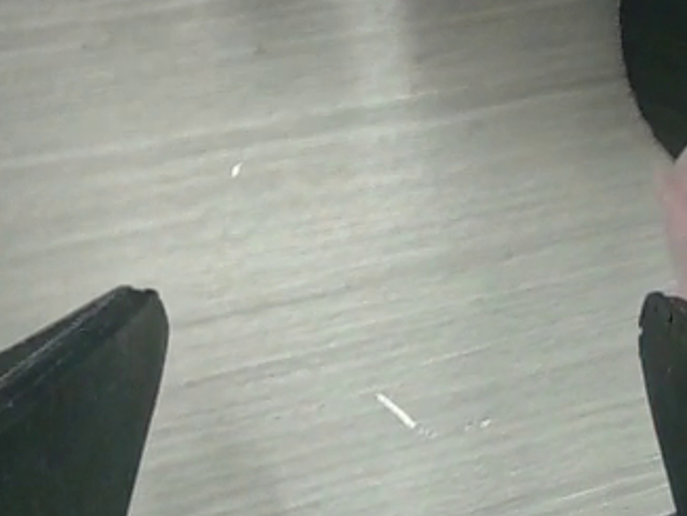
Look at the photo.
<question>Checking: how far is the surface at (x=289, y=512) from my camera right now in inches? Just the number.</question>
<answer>14.3</answer>
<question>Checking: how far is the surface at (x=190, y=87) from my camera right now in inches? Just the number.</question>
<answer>11.2</answer>
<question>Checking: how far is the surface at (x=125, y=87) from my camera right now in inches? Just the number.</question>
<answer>11.0</answer>
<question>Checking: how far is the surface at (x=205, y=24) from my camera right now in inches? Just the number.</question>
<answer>10.9</answer>
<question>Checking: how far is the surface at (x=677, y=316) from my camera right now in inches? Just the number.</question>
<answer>5.0</answer>
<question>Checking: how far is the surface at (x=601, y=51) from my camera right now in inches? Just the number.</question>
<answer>12.0</answer>
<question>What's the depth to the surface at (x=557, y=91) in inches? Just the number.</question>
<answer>12.1</answer>
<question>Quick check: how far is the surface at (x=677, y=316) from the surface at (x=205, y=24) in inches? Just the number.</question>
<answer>7.8</answer>
